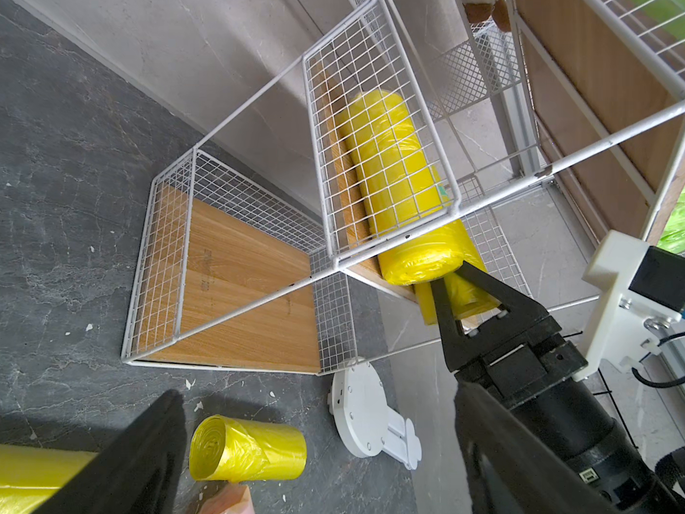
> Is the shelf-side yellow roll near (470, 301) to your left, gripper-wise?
No.
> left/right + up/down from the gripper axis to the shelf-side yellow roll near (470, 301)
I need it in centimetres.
9.7 cm right; 5.0 cm down.
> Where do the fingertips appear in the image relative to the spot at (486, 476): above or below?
Above.
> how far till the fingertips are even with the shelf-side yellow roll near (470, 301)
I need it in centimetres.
10.7 cm.
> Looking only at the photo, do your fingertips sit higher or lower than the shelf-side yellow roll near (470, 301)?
Lower.
